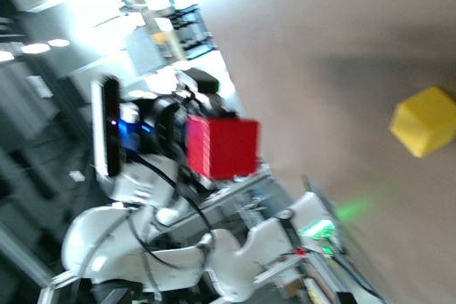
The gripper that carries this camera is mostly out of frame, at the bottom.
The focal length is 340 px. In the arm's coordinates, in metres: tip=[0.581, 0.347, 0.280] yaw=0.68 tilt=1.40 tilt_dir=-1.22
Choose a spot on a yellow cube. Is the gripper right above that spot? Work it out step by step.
Yellow cube: pixel (428, 121)
Where the gripper would land: right of the picture
Offset right in the picture ≈ -0.048 m
Offset up in the picture ≈ -0.155 m
Picture right, in the arm's axes = (cos(yaw), sin(yaw)) = (cos(0.68), sin(0.68)) = (0.778, 0.629)
Picture up, in the arm's axes = (-sin(yaw), cos(yaw)) = (-0.629, 0.778)
Move = offset right × picture right + offset up × picture up = -0.048 × (0.778, 0.629) + (-0.155) × (-0.629, 0.778) = (0.060, -0.151) m
Target = tip + move = (0.581, 0.347) + (0.060, -0.151) = (0.641, 0.196) m
Distance to move = √(0.060² + (-0.151)²) = 0.162 m
Lined up (within 0.02 m)? 0.162 ≥ 0.02, so no
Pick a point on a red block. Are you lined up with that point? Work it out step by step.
Red block: pixel (223, 148)
Where the gripper would land: right of the picture
Offset right in the picture ≈ -0.121 m
Offset up in the picture ≈ -0.141 m
Picture right, in the arm's axes = (cos(yaw), sin(yaw)) = (cos(0.68), sin(0.68)) = (0.778, 0.629)
Picture up, in the arm's axes = (-sin(yaw), cos(yaw)) = (-0.629, 0.778)
Move = offset right × picture right + offset up × picture up = -0.121 × (0.778, 0.629) + (-0.141) × (-0.629, 0.778) = (-0.005, -0.186) m
Target = tip + move = (0.581, 0.347) + (-0.005, -0.186) = (0.576, 0.161) m
Distance to move = √((-0.005)² + (-0.186)²) = 0.186 m
Lined up (within 0.02 m)? 0.186 ≥ 0.02, so no
